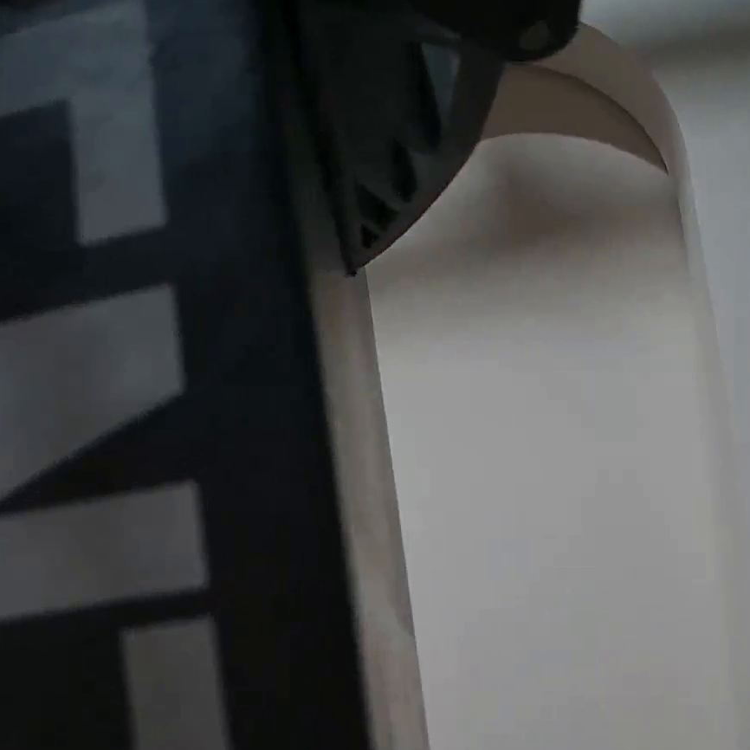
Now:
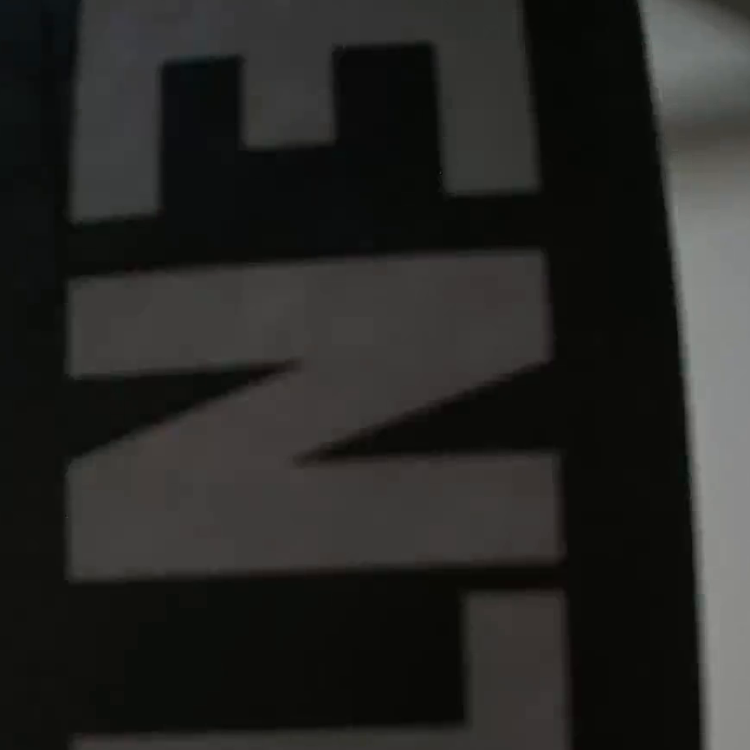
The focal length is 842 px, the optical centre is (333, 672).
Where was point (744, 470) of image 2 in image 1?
out of view
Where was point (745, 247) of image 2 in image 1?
out of view
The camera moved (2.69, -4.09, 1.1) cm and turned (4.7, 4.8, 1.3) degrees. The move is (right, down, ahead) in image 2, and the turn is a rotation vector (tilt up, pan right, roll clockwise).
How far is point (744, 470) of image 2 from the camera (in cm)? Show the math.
In image 1: out of view, so can't triangulate
Depth ≈ 123.8 cm
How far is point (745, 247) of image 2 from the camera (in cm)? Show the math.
In image 1: out of view, so can't triangulate
Depth ≈ 125.6 cm
